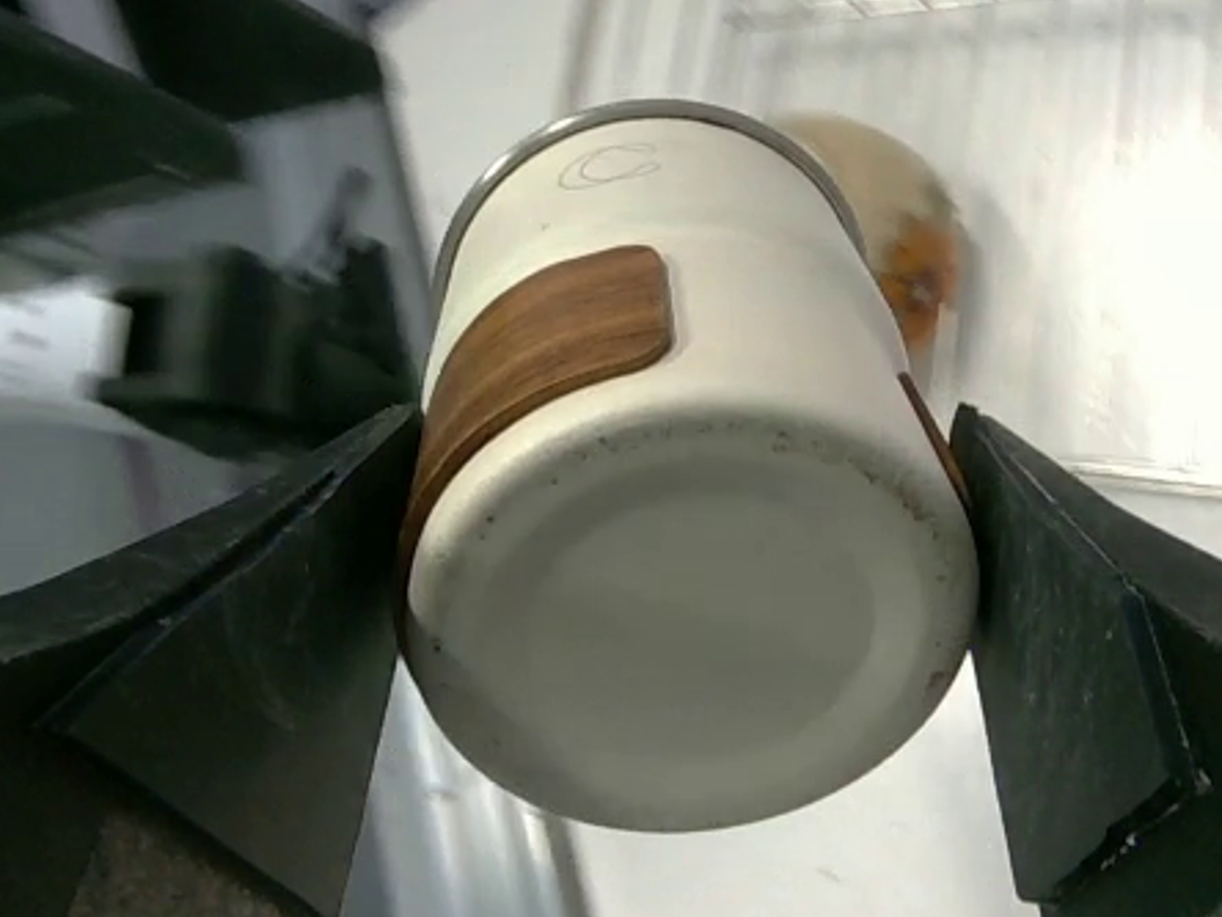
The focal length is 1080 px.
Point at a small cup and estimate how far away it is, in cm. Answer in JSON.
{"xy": [689, 576], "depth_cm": 11.0}
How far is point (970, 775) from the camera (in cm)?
39.3
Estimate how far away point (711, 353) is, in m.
0.110
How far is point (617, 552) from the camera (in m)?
0.108
